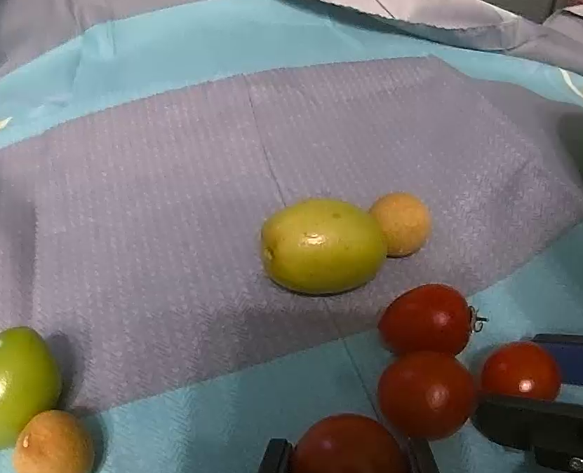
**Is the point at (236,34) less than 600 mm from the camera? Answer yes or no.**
Yes.

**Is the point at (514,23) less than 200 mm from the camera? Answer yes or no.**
No.

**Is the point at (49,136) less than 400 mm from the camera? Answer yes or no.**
Yes.

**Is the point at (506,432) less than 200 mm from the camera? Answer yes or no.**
Yes.

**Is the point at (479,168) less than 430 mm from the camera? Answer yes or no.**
Yes.

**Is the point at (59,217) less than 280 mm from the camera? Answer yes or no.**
Yes.

